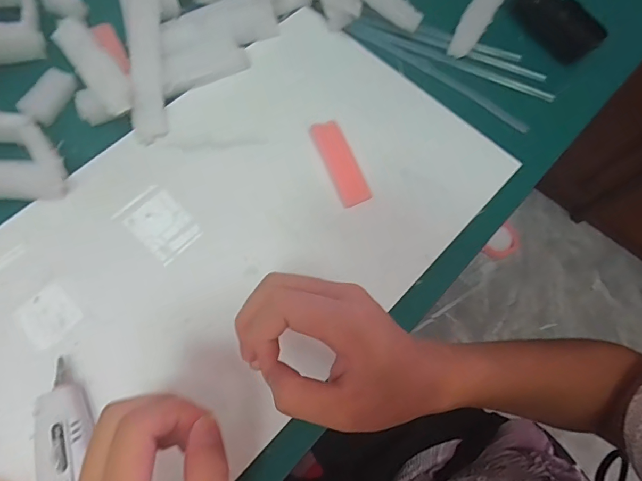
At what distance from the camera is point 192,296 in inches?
14.19

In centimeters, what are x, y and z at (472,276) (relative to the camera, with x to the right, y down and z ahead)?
(42.7, 10.1, 117.8)

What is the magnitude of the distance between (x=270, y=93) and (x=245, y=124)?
43mm

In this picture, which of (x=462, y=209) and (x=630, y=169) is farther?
(x=630, y=169)

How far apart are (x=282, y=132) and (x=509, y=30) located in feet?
0.950

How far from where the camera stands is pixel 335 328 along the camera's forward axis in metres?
0.212

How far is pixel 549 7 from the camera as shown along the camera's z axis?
481 mm

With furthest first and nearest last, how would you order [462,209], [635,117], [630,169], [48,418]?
[630,169] → [635,117] → [462,209] → [48,418]

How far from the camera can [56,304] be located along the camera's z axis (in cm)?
34.9

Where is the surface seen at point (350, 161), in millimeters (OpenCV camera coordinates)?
(28, -76, 403)

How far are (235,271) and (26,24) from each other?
13.48 inches

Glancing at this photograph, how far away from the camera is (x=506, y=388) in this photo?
280 millimetres

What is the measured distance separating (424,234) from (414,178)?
0.061m

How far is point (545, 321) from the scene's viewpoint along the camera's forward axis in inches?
45.01

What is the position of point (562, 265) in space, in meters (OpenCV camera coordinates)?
(0.686, 0.070, 1.187)

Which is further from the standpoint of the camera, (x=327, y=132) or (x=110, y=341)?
(x=327, y=132)

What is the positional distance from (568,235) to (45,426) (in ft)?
4.251

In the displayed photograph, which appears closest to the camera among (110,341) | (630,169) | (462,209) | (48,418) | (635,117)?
(48,418)

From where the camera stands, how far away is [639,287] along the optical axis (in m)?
1.166

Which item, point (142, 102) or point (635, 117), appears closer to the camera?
point (142, 102)

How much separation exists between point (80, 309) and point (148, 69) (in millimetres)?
233

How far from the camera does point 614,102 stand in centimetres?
98.8

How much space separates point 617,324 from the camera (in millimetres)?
1137
